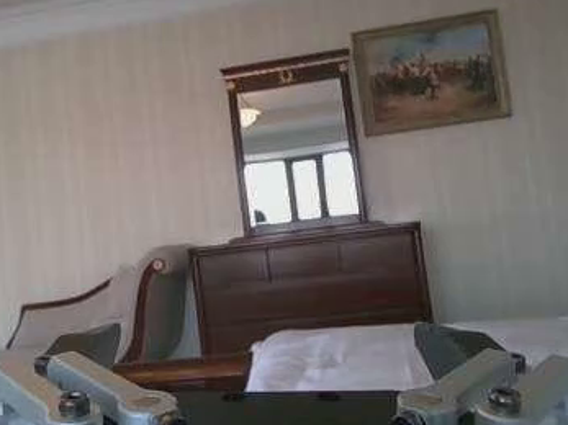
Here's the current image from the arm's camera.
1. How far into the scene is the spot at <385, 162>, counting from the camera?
3.60 metres
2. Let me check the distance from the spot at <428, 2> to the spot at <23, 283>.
2.85 metres
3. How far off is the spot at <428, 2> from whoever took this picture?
3.60 metres
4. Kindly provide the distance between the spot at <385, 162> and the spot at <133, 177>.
1.45 metres
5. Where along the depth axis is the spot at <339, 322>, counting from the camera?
3.15 metres
